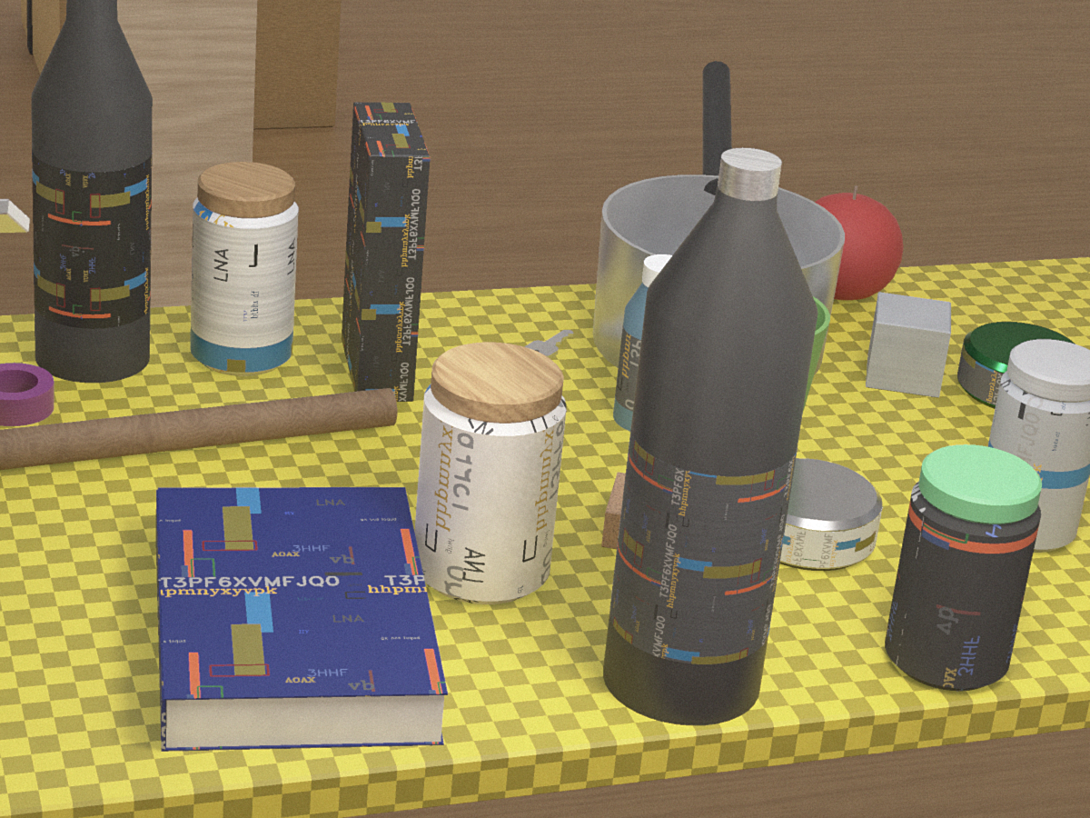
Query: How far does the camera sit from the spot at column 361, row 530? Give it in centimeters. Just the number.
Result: 138
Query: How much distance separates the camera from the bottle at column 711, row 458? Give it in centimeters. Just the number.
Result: 122
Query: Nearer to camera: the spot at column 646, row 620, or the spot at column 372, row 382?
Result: spot at column 646, row 620
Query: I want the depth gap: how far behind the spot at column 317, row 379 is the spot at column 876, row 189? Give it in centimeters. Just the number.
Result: 237
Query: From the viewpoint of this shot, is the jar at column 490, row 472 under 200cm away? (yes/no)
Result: Yes
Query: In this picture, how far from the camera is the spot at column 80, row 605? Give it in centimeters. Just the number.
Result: 135
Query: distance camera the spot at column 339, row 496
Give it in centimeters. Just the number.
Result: 141
